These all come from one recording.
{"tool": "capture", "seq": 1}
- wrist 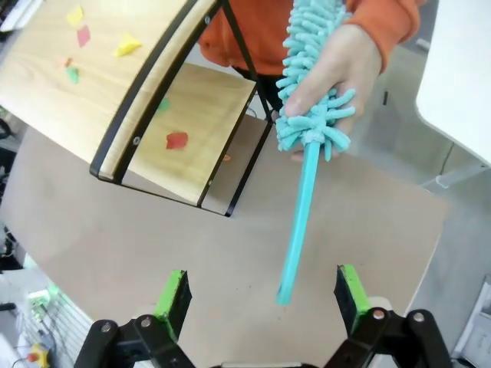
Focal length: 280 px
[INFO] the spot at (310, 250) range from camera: 48.8 centimetres
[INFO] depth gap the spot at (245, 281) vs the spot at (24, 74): 23.2 centimetres
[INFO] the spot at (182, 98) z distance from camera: 41.1 centimetres
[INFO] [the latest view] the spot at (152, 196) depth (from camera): 57.5 centimetres
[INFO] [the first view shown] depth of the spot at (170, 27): 20.9 centimetres
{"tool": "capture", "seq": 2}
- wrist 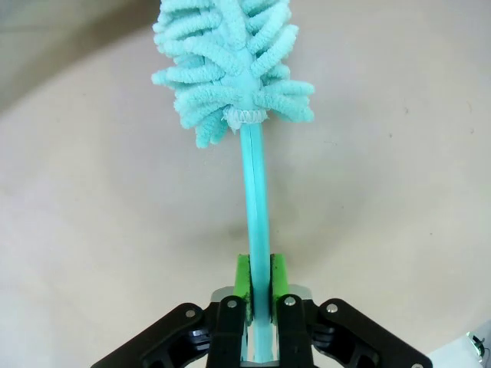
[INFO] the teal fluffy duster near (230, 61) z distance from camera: 11.4 centimetres
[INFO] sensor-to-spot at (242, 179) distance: 20.9 centimetres
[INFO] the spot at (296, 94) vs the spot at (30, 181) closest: The spot at (296, 94)
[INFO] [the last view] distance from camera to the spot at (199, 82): 12.3 centimetres
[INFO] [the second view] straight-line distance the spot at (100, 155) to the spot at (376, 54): 24.0 centimetres
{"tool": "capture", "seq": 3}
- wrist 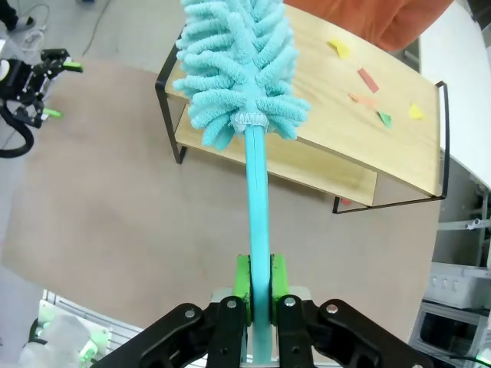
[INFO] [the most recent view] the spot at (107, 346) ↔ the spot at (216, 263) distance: 44.4 centimetres
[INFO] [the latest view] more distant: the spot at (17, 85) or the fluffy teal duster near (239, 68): The spot at (17, 85)
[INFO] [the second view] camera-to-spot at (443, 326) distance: 23.6 centimetres
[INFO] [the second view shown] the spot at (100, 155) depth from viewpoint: 21.0 centimetres
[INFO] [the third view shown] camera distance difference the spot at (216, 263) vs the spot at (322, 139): 29.8 centimetres
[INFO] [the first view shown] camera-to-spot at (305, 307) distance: 47.3 centimetres
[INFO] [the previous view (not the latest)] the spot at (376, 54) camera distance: 18.2 centimetres
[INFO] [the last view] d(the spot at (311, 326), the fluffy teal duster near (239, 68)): 11.3 centimetres
